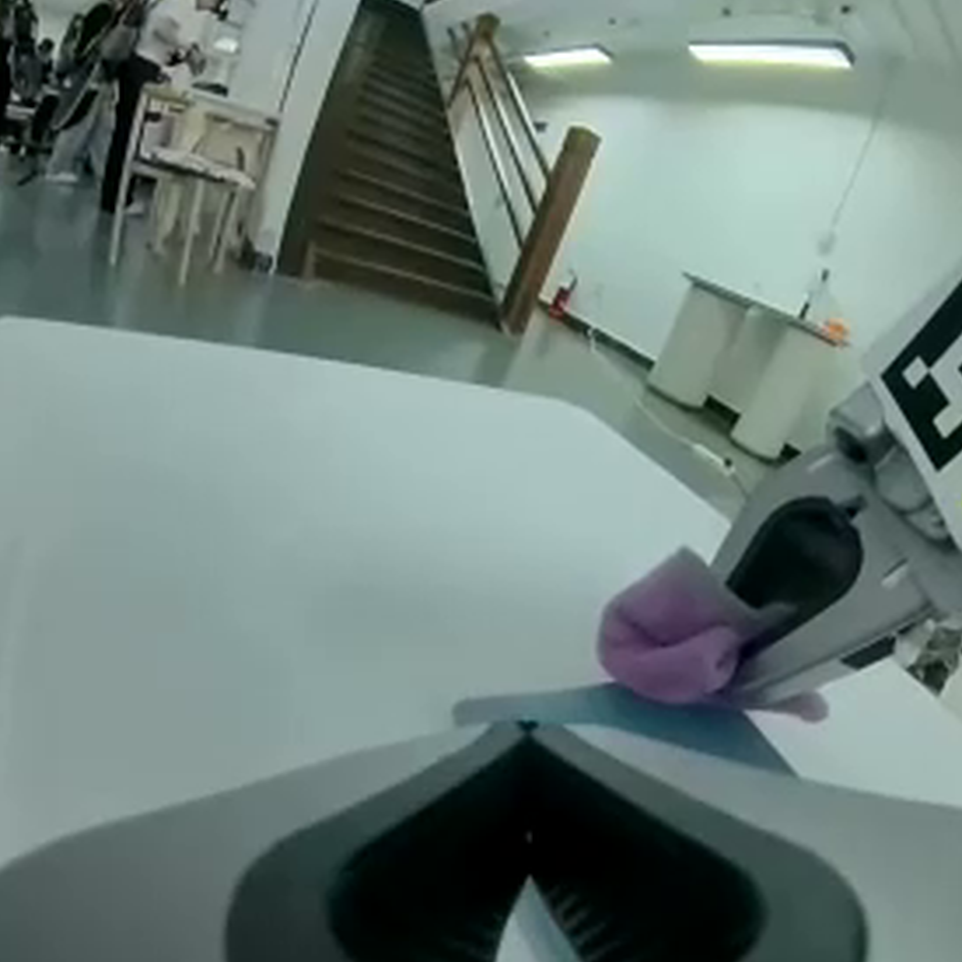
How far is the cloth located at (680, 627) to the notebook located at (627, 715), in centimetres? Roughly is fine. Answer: 5 centimetres.
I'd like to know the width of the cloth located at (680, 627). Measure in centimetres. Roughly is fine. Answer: 6 centimetres.
